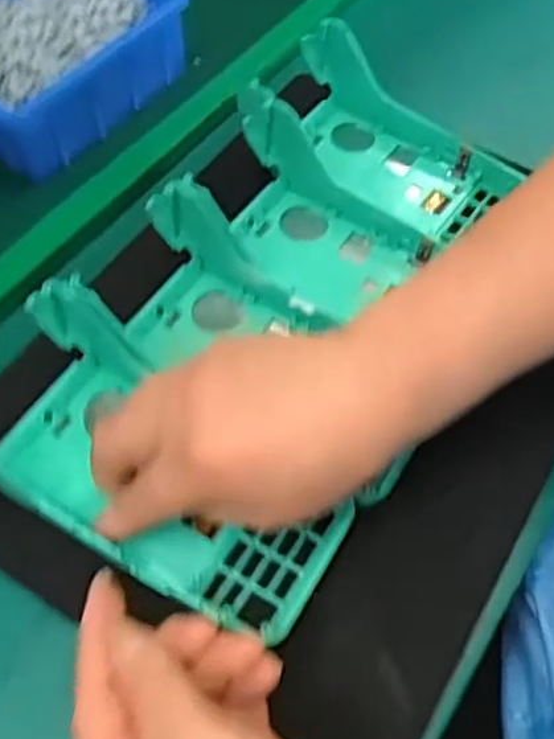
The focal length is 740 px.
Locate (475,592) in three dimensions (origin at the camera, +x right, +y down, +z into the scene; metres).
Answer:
(0.089, 0.100, 0.327)

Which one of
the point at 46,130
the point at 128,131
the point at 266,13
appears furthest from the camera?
the point at 266,13

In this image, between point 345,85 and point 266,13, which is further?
point 266,13

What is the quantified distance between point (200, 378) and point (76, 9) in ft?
0.905

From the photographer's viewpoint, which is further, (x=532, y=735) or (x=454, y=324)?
(x=532, y=735)

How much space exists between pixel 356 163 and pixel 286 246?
0.081 metres

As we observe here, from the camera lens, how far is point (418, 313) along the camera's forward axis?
0.281m

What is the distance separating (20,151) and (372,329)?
242 mm

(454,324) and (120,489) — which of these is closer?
(454,324)

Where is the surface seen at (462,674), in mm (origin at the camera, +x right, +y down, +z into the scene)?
(78, 128, 307)

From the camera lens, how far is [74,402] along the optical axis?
364mm

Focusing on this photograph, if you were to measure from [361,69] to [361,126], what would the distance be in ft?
0.114

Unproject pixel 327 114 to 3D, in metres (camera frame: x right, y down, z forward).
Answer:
(0.032, -0.162, 0.466)

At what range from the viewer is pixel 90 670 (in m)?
0.275

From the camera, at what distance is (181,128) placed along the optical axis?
46.9 cm

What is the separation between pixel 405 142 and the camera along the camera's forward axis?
449 millimetres

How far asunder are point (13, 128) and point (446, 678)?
0.344 meters

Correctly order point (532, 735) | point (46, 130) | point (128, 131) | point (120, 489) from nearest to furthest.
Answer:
1. point (120, 489)
2. point (532, 735)
3. point (46, 130)
4. point (128, 131)

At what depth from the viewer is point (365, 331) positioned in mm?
288

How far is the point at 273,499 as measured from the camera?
27.8 cm

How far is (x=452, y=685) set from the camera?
303 millimetres

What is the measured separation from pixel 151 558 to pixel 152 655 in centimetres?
6.3

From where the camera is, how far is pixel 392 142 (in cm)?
45.3
